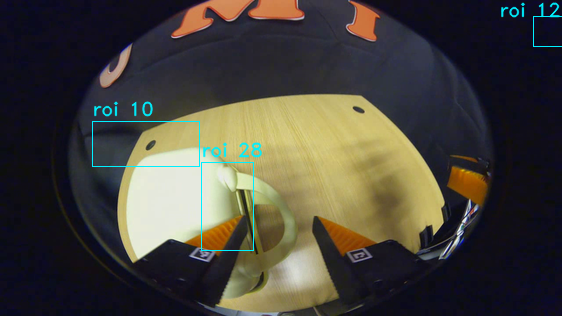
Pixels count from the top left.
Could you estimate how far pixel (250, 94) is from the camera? 0.427 m
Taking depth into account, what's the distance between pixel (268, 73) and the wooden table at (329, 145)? 0.321 m
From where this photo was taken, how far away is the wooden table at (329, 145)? 0.400 m
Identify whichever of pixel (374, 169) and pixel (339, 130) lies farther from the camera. pixel (339, 130)
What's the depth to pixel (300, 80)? 0.412 m
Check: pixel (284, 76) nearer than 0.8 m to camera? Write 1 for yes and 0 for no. 1
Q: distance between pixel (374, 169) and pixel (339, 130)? 0.187 m
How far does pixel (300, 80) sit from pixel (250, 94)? 0.181 m
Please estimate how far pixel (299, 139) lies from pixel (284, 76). 0.250 m
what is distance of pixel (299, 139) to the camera 0.410 m
